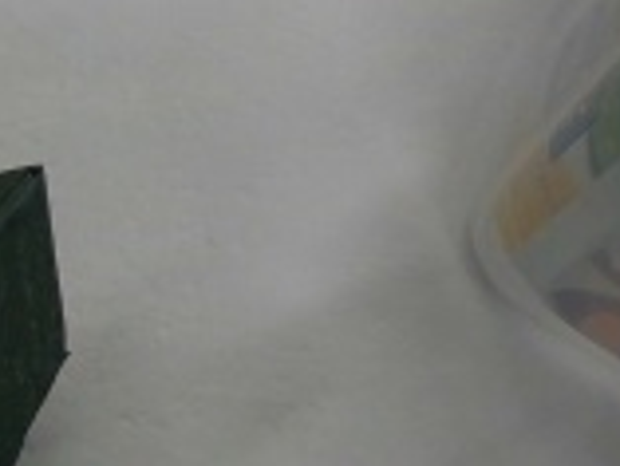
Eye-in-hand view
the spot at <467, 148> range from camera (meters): 0.17
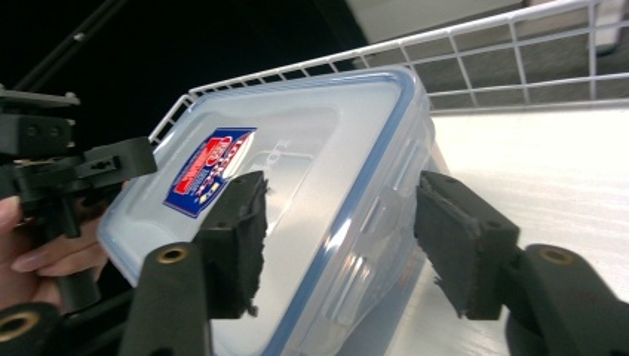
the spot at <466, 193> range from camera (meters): 0.09
